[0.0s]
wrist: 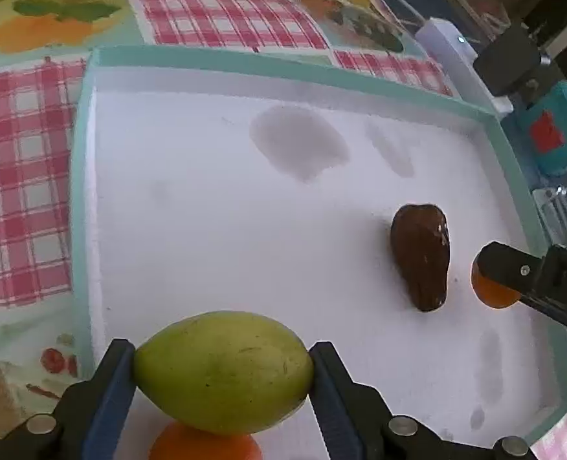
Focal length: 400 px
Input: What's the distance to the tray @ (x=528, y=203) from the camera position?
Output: 10.5 inches
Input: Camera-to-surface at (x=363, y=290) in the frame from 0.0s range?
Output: 7.8 inches
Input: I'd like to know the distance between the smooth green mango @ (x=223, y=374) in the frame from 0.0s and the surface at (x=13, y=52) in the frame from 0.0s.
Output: 8.0 inches
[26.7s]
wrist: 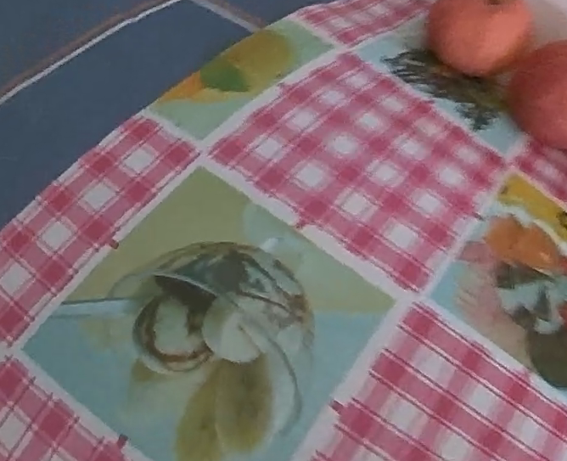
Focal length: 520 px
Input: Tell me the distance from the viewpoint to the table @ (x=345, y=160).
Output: 10.5 inches
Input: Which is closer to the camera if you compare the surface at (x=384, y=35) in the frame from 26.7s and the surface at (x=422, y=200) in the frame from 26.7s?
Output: the surface at (x=422, y=200) in the frame from 26.7s
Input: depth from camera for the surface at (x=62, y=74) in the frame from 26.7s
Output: 11.1 inches
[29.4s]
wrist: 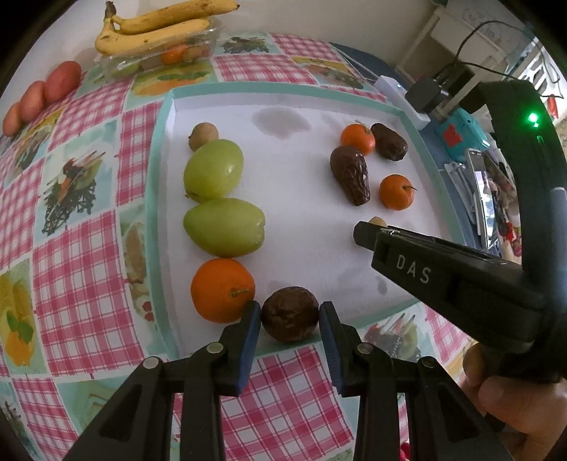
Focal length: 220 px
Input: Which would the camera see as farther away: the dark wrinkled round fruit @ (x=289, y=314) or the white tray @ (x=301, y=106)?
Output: the white tray
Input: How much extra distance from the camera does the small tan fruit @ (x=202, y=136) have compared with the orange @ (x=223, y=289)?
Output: 1.2 inches
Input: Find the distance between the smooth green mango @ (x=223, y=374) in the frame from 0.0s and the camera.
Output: 4.1 inches
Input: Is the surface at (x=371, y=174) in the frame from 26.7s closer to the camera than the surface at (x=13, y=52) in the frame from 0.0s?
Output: no
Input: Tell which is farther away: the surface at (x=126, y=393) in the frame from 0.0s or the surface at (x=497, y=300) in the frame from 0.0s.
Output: the surface at (x=497, y=300) in the frame from 0.0s
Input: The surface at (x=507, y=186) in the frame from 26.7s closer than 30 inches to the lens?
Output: yes
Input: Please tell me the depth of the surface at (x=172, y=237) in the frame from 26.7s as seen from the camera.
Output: 9.0 inches
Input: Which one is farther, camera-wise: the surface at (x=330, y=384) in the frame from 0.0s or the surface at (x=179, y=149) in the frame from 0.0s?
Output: the surface at (x=179, y=149) in the frame from 0.0s
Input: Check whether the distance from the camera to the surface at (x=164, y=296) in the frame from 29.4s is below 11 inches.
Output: yes
